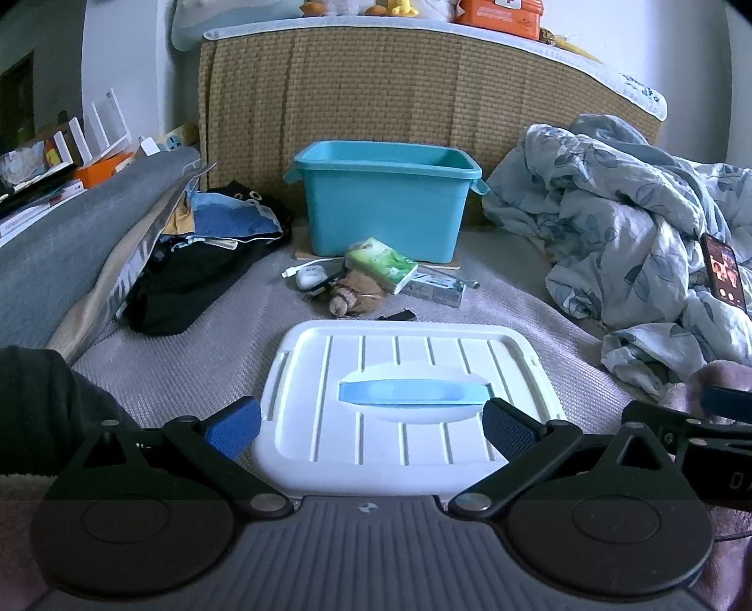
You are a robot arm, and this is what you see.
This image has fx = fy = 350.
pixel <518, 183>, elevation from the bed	12 cm.
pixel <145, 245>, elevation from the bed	7 cm.
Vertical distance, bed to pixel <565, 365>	0 cm.
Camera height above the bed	23 cm.
